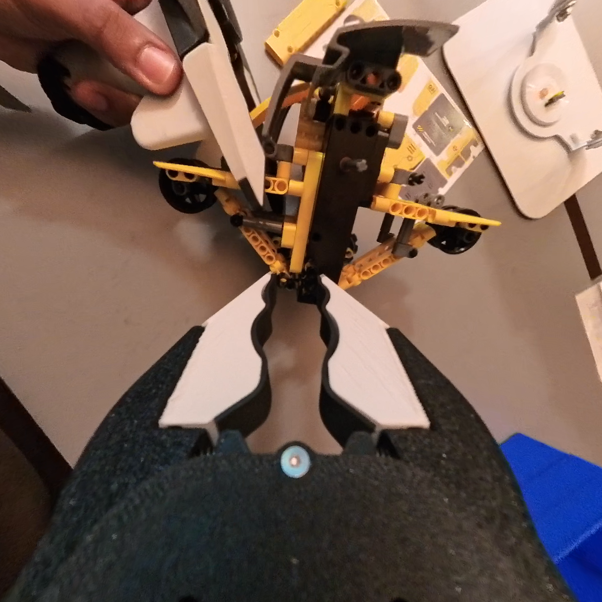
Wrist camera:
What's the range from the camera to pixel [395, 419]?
approximately 6.4 centimetres
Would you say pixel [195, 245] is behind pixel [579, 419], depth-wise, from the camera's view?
no
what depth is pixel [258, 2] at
approximately 22.4 centimetres
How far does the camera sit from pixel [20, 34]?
approximately 12.9 centimetres
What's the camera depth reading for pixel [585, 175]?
approximately 29.8 centimetres
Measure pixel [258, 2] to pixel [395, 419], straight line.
approximately 34.1 centimetres
